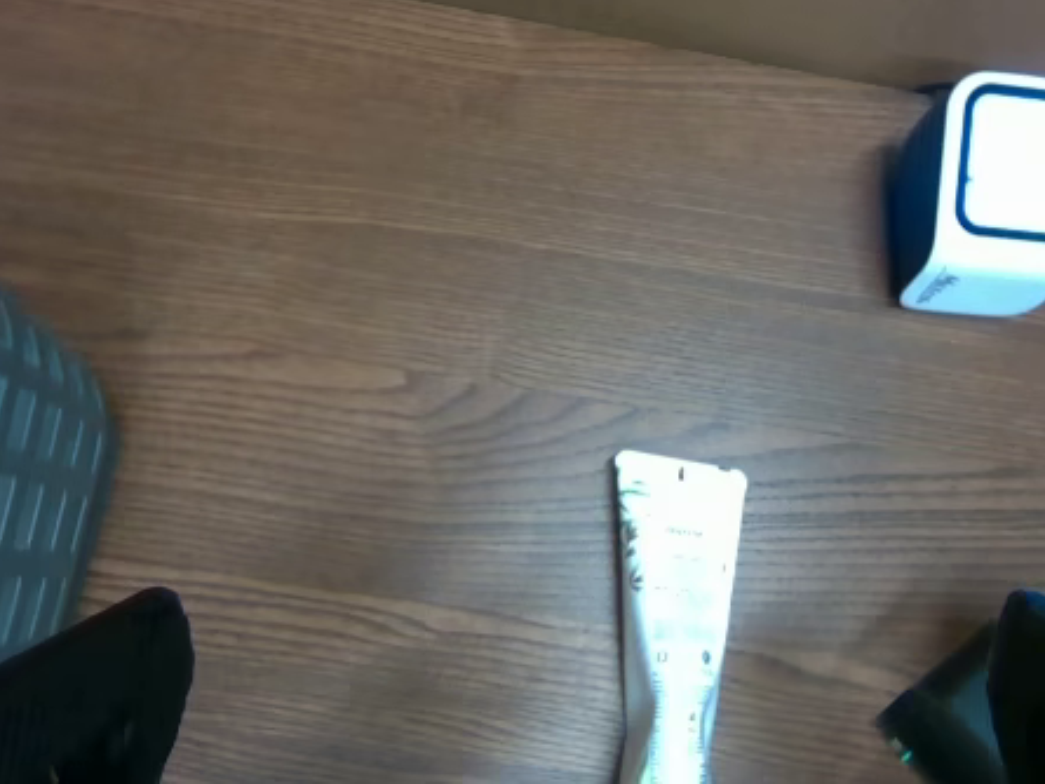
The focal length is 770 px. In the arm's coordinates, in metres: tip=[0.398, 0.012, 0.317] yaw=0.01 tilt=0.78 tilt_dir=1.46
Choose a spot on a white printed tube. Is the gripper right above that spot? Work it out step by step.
White printed tube: at (677, 494)
Where the gripper would land: (499, 615)
Error right in the image ≈ 0.095 m
Error up in the image ≈ 0.065 m
Image right, in the arm's axes = (cos(yaw), sin(yaw)) = (cos(0.01), sin(0.01)) = (1.000, 0.010)
Image up, in the arm's axes = (-sin(yaw), cos(yaw)) = (-0.010, 1.000)
Move = error right · image right + error up · image up = 0.095 · (1.000, 0.010) + 0.065 · (-0.010, 1.000) = (0.094, 0.066) m
New position = tip + move = (0.398, 0.012) + (0.094, 0.066) = (0.492, 0.078) m
Length of the move = √(0.094² + 0.066²) = 0.115 m
Lined up (within 0.02 m)? 0.115 ≥ 0.02, so no
